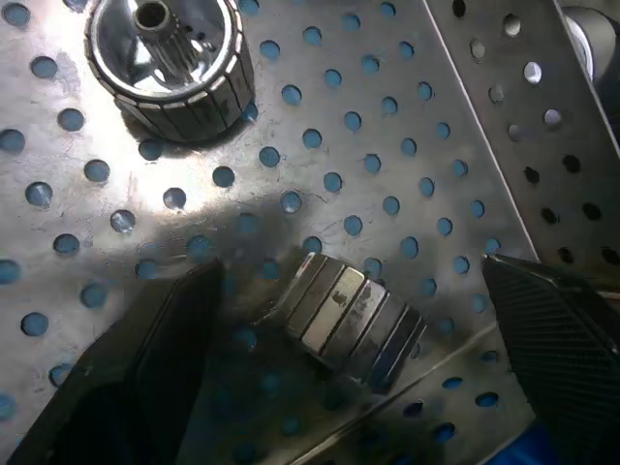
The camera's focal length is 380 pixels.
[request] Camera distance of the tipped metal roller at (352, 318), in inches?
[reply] 3.9
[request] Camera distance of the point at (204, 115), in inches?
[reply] 3.8
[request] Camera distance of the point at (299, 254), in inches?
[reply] 4.5
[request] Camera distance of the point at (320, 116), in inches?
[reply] 4.6
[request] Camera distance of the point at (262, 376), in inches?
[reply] 4.3
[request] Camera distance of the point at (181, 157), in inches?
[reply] 4.2
